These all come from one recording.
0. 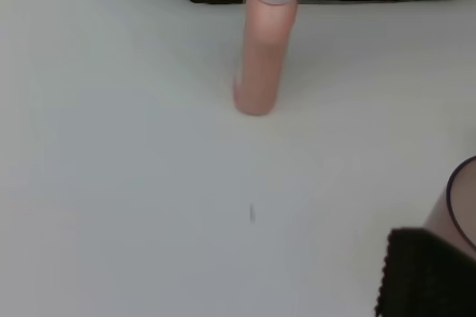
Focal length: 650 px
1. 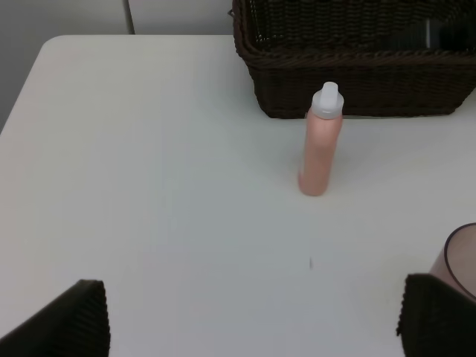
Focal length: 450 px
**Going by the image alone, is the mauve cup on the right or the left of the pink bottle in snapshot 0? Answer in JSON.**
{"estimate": "right"}

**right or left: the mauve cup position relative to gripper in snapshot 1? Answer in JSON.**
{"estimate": "right"}

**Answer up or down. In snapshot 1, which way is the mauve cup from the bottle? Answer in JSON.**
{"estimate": "down"}

